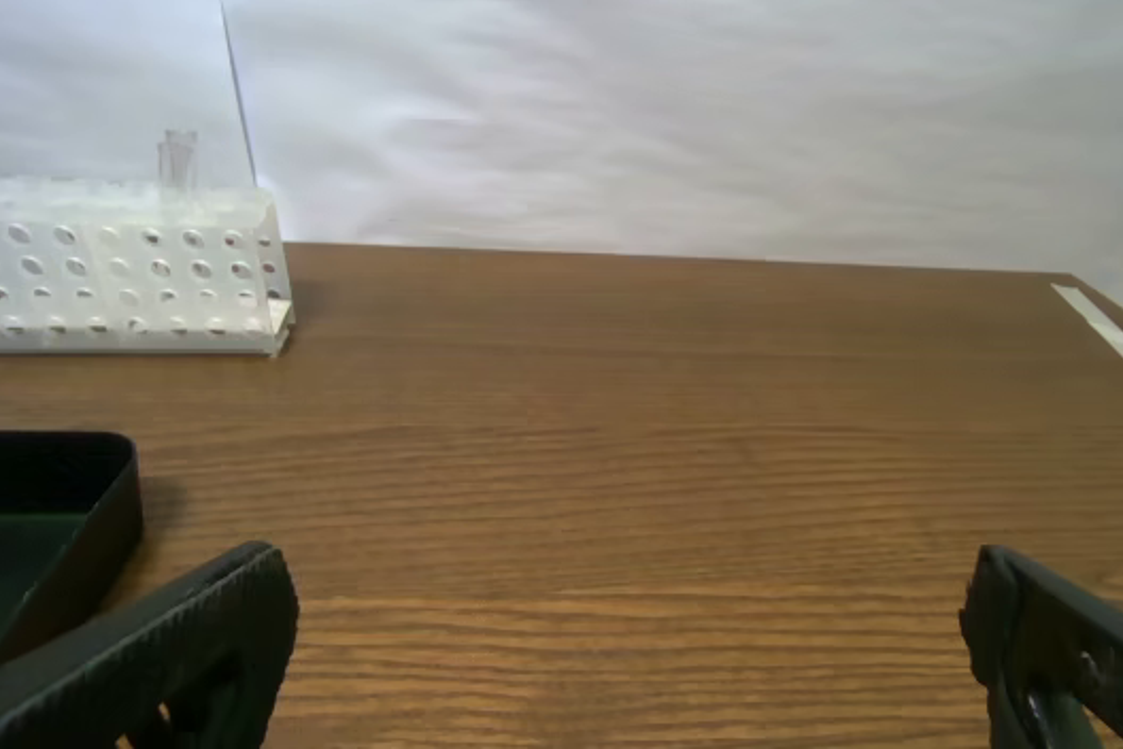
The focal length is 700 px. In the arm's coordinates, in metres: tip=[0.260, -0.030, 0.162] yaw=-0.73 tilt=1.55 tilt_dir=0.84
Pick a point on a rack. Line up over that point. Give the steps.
Rack: pixel (118, 269)
Spot straight below the gripper: below the image
Gap right in the image ≈ -0.301 m
Gap up in the image ≈ 0.312 m
Image right, in the arm's axes = (cos(yaw), sin(yaw)) = (cos(-0.73), sin(-0.73)) = (0.745, -0.667)
Image up, in the arm's axes = (-sin(yaw), cos(yaw)) = (0.667, 0.745)
Move = gap right · image right + gap up · image up = -0.301 · (0.745, -0.667) + 0.312 · (0.667, 0.745) = (-0.016, 0.433) m
Target = tip + move = (0.260, -0.030) + (-0.016, 0.433) = (0.244, 0.403) m
Length of the move = √((-0.016)² + 0.433²) = 0.433 m
Lined up before moving (within 0.02 m)? 0.433 ≥ 0.02, so no
